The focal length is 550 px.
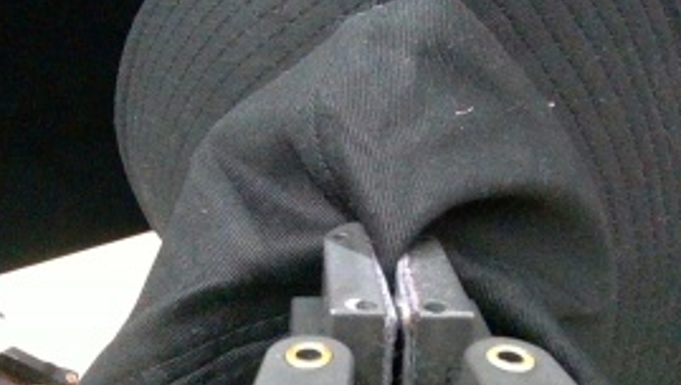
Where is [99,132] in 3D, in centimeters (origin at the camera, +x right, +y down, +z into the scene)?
(-53.1, -13.1, 120.1)

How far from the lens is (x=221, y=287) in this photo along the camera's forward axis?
0.102m

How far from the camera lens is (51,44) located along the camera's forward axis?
1061 mm

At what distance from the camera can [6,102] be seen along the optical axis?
105.6 centimetres

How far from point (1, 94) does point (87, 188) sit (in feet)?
0.898

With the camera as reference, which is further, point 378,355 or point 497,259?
point 497,259

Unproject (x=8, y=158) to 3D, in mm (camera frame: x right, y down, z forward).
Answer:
(-680, -70, 1103)

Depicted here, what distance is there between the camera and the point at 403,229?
0.314 feet

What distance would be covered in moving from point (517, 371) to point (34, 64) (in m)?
1.199

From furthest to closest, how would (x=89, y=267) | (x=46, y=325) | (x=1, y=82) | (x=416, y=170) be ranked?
(x=1, y=82) > (x=89, y=267) > (x=46, y=325) > (x=416, y=170)

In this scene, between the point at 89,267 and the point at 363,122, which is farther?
the point at 89,267

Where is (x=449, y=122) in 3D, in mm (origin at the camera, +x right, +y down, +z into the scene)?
(21, -13, 107)

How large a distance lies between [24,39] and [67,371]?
912 millimetres

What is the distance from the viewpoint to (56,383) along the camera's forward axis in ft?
1.053

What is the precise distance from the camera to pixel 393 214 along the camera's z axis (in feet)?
0.317

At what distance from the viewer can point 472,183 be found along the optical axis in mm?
99

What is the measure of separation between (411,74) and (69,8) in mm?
1134

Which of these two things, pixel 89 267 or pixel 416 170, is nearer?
pixel 416 170

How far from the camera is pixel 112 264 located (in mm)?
600

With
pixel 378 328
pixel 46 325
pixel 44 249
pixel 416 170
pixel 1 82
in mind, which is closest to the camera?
pixel 378 328

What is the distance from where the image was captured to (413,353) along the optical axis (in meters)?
0.077

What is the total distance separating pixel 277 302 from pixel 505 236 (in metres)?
0.047

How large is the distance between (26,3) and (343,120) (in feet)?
3.678
